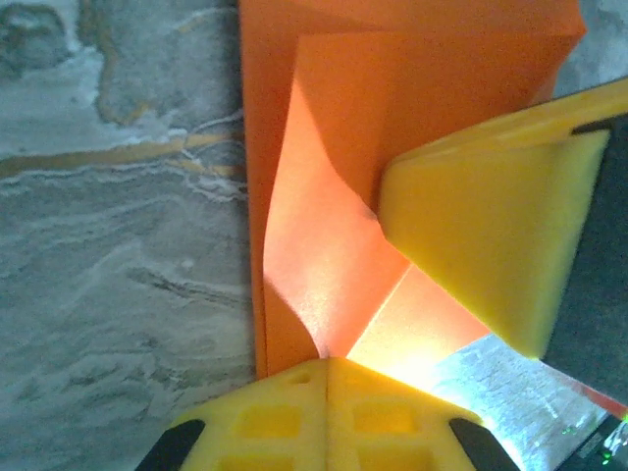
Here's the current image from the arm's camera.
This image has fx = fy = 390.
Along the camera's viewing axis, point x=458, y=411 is 65 mm out.
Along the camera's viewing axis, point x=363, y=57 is 69 mm out.
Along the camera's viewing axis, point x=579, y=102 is 72 mm out.
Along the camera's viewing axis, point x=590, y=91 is 79 mm out.
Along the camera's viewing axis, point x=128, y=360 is 63 mm out.
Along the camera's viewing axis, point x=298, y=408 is 68 mm out.
